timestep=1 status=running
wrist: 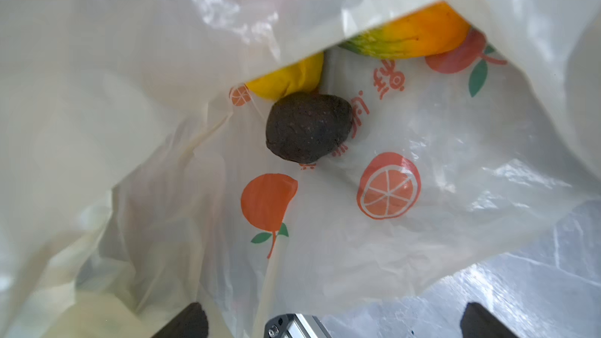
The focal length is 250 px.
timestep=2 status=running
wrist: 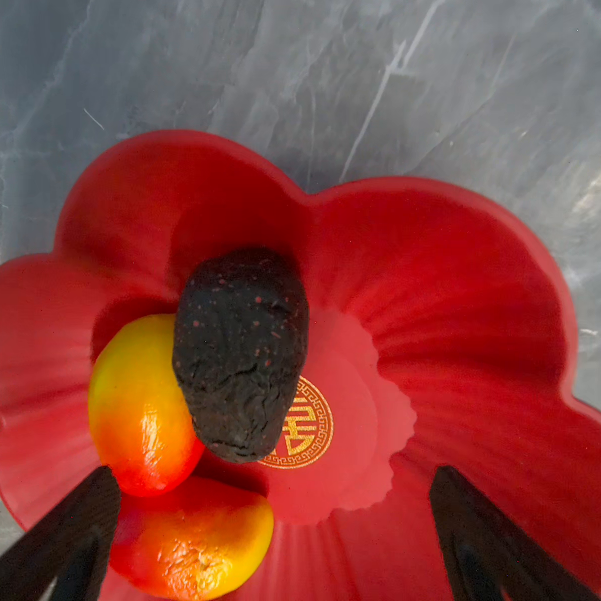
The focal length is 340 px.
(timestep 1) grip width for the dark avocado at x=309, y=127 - 7.2 centimeters
